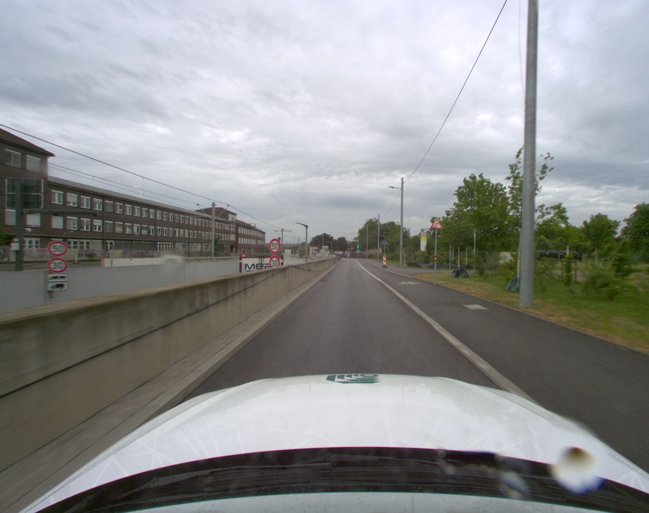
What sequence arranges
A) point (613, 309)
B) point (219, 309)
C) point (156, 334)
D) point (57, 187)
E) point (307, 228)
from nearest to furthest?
point (156, 334) < point (219, 309) < point (613, 309) < point (307, 228) < point (57, 187)

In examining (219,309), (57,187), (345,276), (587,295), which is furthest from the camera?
(57,187)

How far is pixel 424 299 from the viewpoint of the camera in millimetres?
10054

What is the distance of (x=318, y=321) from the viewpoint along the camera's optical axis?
7.22m

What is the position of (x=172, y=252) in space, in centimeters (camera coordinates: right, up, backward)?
(-3593, 111, -7917)

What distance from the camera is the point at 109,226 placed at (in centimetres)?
6389

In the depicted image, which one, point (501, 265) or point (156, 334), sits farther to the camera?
point (501, 265)

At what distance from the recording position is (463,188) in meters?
60.6

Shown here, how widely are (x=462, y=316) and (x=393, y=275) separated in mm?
14736

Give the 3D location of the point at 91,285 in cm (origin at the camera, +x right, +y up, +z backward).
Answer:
(-1040, -128, -1522)

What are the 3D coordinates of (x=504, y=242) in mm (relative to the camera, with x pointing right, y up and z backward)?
(33006, 2619, -55957)

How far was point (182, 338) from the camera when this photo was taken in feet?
14.6

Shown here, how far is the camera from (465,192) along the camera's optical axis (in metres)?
59.6

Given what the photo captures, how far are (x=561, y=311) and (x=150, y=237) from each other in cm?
8273

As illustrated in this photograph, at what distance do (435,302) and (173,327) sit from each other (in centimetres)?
738

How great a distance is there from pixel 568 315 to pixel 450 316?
8.73 ft

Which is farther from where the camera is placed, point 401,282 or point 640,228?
point 640,228

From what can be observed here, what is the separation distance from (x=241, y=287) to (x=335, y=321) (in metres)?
2.21

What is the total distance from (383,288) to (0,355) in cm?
1274

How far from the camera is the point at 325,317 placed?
789 centimetres

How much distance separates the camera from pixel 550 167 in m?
11.5

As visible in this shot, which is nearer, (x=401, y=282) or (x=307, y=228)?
(x=401, y=282)

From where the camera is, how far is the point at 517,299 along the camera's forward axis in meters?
9.26
